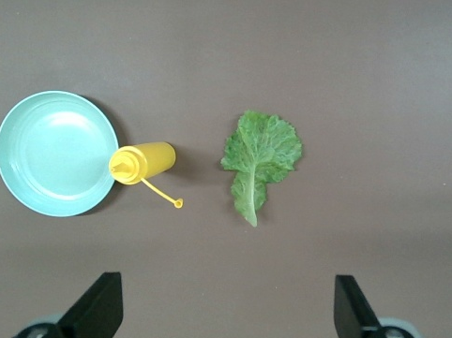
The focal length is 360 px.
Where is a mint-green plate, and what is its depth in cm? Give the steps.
Location: (56, 139)
Edge pixels: (47, 214), (64, 91)
Apparent size = sqrt((64 - 47)**2 + (214 - 91)**2) = 124 px
True size ~ 19.9 cm
Distance = focal length * true size / apparent size = 360 * 19.9 / 124 = 57.8 cm
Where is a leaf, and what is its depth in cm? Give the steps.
Location: (263, 150)
Edge pixels: (233, 194), (283, 120)
Apparent size = sqrt((283 - 233)**2 + (194 - 120)**2) = 89 px
True size ~ 13.7 cm
Distance = focal length * true size / apparent size = 360 * 13.7 / 89 = 55.4 cm
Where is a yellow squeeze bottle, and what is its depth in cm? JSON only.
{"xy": [133, 163], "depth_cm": 43.2}
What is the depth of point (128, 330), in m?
0.610
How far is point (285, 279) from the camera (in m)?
0.586
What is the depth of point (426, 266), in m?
0.570
